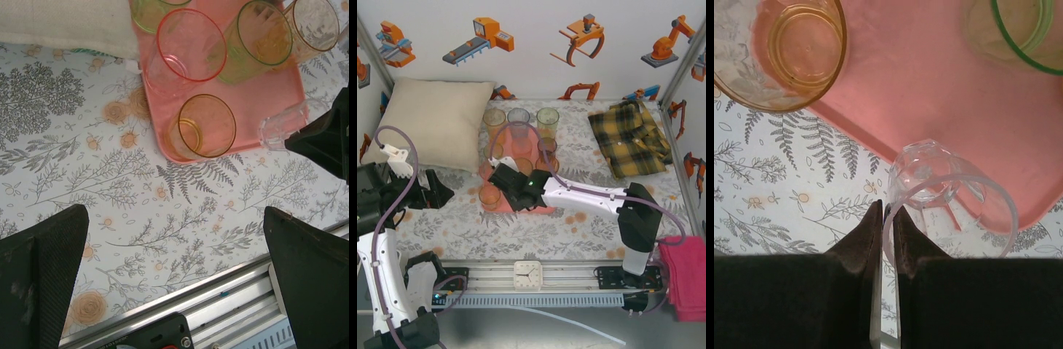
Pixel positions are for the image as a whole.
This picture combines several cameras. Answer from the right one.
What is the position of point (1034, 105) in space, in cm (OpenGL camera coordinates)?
(11.4, 5.4, -22.1)

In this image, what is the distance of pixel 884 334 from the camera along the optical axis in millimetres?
296

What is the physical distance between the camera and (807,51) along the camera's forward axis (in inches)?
8.12

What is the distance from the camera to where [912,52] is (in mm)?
208

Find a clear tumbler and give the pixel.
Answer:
[929, 174]

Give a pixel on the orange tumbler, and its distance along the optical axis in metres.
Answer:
[768,51], 0.202 metres

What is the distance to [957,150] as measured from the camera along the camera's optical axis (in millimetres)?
232

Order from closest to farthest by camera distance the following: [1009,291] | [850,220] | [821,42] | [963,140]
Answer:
[1009,291]
[821,42]
[963,140]
[850,220]

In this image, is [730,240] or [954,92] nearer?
[954,92]

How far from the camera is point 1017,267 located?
1.33 inches

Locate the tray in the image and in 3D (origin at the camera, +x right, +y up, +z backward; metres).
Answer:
(913, 87), at (0.019, 0.066, -0.216)

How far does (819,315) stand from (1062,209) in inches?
10.71

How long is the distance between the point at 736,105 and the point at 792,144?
0.168 feet

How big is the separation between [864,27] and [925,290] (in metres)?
0.202

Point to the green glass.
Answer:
(1051, 36)

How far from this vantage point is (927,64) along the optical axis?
21.1 centimetres

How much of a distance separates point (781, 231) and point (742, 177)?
0.058 metres

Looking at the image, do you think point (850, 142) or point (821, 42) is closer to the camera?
point (821, 42)

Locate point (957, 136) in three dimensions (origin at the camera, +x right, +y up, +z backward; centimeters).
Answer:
(5.5, 3.1, -22.8)

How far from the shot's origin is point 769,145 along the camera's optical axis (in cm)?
23.2

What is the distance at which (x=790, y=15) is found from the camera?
7.79 inches
